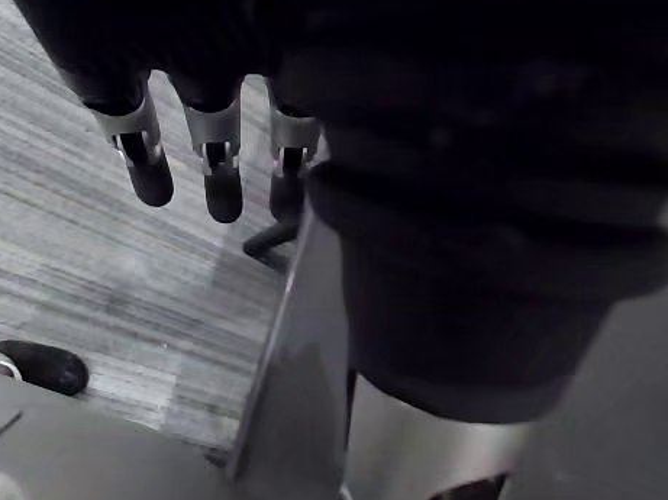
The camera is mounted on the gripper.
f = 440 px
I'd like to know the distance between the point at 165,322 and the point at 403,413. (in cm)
58.1 cm
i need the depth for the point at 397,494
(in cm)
7.5 cm
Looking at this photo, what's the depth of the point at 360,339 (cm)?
6.9 cm
